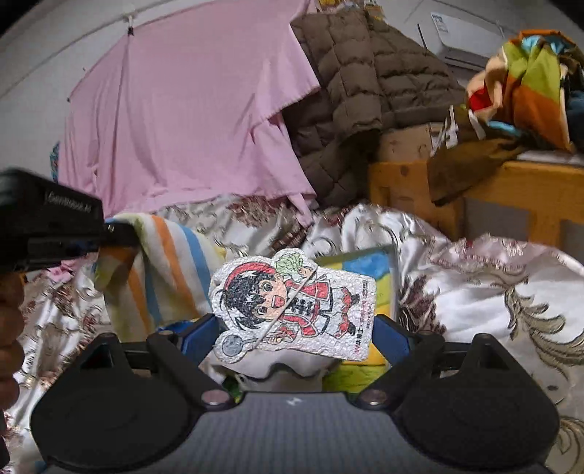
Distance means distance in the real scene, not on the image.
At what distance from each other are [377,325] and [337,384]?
104 mm

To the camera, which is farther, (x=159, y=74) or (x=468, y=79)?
(x=468, y=79)

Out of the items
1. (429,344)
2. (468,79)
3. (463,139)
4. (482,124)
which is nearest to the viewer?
(429,344)

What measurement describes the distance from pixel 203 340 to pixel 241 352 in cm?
2.1

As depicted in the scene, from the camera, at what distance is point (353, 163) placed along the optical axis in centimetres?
64.0

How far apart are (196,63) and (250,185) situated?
60.6 cm

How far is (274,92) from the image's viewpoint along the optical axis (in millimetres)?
685

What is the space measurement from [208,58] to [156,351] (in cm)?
119.3

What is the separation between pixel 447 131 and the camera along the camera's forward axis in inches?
12.55

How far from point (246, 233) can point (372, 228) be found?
30.8 centimetres

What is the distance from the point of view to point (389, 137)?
1.827 feet

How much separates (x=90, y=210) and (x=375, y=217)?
1.338ft

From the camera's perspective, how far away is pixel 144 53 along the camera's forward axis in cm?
81.2

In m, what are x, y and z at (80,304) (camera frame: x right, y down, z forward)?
(-0.479, 0.113, 0.456)

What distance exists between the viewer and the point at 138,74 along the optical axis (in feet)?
2.703

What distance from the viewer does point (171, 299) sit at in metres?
0.192

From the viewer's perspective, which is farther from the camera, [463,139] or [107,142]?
[107,142]

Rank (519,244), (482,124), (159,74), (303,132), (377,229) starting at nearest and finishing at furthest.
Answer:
(519,244)
(482,124)
(377,229)
(303,132)
(159,74)

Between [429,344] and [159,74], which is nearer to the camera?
[429,344]

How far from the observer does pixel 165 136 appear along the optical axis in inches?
35.14

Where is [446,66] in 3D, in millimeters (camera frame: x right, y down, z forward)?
(485, -602, 615)

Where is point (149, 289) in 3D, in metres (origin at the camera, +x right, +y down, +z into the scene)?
(-0.112, 0.027, 0.185)

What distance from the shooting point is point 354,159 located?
25.01 inches
